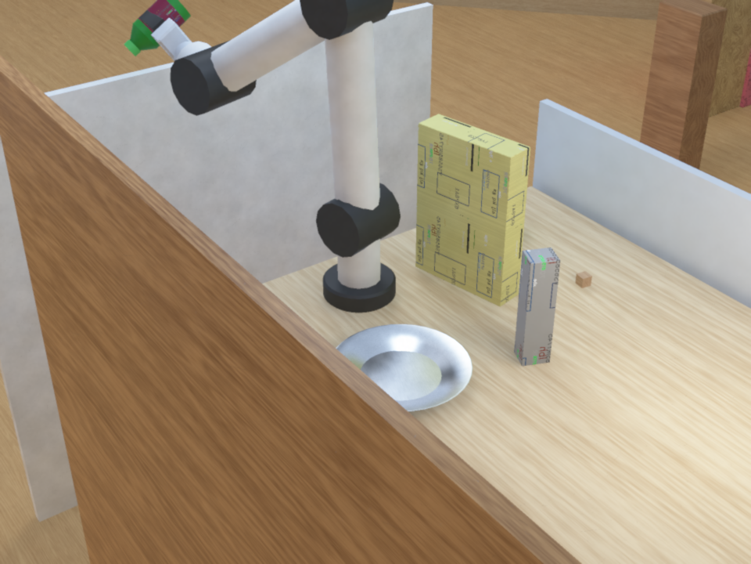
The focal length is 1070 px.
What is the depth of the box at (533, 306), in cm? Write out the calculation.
Physical size ≈ 5.6 cm
Opposite edges: (518, 305), (555, 308)
Size in pixels = √((555 - 518)² + (308 - 305)²) = 37 px
Depth = focal length · physical size / size in pixels = 1070 · 5.6 / 37 = 161.9 cm
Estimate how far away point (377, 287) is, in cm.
184.3
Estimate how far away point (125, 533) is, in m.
1.668
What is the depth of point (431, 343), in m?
1.741
